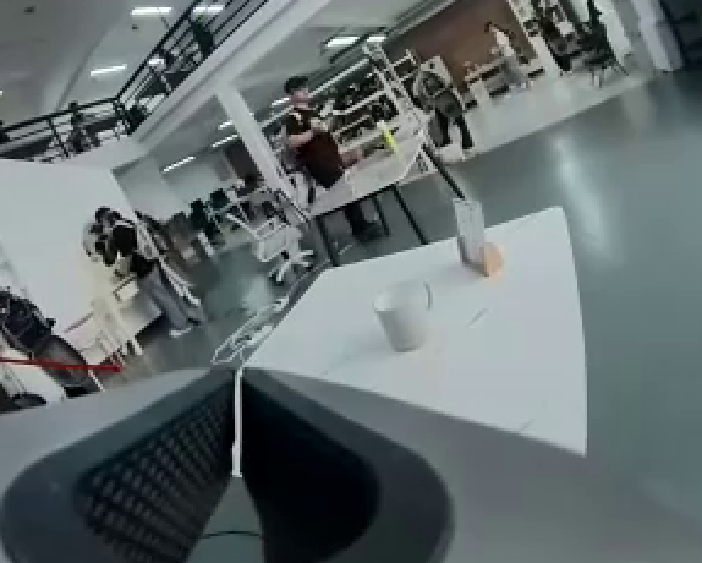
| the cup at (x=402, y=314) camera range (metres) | 0.65 |
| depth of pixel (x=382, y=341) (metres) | 0.75 |
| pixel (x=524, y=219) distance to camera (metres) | 0.86 |
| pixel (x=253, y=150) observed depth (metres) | 4.82 |
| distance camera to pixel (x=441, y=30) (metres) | 4.87 |
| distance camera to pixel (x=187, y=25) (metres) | 4.76 |
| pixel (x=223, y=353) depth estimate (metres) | 2.72 |
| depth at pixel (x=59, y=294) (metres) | 3.09 |
